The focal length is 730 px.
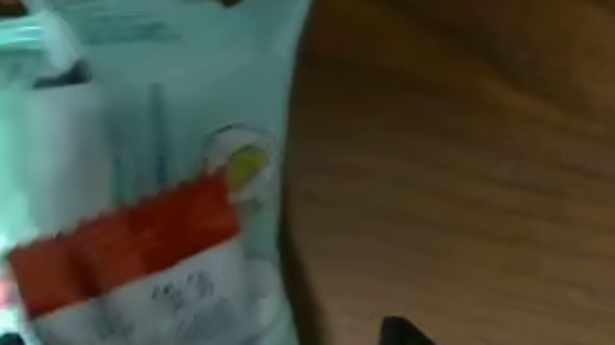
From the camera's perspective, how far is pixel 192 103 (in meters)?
0.105

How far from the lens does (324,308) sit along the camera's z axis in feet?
0.480

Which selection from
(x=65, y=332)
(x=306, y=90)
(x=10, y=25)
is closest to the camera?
(x=65, y=332)

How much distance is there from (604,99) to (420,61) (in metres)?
0.038

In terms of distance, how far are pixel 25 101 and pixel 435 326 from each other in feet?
0.303

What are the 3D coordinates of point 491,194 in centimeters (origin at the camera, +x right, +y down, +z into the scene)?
(3.5, 0.4, 14.9)

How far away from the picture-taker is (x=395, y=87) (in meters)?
0.141

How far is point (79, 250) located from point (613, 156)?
109mm

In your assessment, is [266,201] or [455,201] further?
[455,201]

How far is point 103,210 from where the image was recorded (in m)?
0.103

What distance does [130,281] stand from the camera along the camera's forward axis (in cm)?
9.5

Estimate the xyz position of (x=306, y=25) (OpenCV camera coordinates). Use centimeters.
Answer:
(0.0, -2.7, 13.5)

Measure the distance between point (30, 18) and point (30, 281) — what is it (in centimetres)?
4.6

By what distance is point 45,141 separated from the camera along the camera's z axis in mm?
103

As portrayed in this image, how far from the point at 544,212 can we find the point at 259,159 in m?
0.070

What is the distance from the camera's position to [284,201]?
0.140 meters

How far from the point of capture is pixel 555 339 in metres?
0.158

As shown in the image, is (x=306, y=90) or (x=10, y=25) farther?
(x=306, y=90)

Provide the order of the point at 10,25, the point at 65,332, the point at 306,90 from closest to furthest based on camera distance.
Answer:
1. the point at 65,332
2. the point at 10,25
3. the point at 306,90

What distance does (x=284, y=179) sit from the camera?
5.50 inches

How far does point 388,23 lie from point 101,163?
6.3 centimetres

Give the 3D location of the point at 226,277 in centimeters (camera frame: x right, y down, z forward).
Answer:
(-1.2, 1.5, 10.3)
